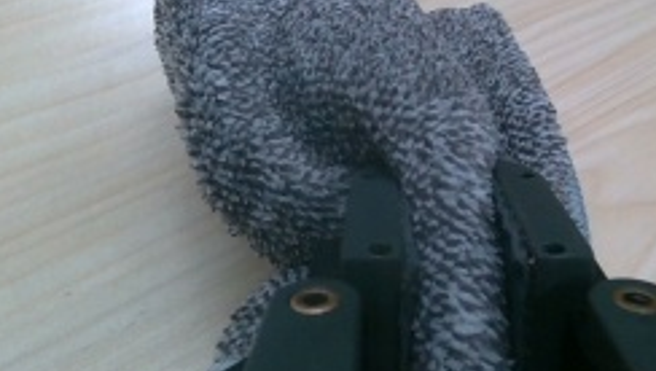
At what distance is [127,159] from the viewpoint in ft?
0.534

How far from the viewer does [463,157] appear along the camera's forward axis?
0.293 feet

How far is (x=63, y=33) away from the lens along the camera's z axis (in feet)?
0.616

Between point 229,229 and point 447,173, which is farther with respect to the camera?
point 229,229

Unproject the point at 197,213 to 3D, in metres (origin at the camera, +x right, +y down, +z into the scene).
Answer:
(-0.033, 0.007, 0.154)

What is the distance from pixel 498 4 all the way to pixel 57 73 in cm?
15.3

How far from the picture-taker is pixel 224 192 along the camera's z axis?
9.8 cm

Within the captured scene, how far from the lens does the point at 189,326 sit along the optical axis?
138 mm

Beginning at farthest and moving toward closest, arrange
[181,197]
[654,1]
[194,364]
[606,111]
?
1. [654,1]
2. [606,111]
3. [181,197]
4. [194,364]

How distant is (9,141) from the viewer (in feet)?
0.536

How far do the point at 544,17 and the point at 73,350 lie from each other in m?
0.188

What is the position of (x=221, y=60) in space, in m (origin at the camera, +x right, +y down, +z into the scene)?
(-0.018, -0.021, 0.100)

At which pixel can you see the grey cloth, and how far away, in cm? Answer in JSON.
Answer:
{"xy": [356, 103], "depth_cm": 9.1}

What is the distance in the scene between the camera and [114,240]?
14.9cm

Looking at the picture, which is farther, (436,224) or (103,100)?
(103,100)

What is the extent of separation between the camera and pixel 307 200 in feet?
0.305

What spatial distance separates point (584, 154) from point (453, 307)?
0.399ft

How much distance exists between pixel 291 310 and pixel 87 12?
161mm
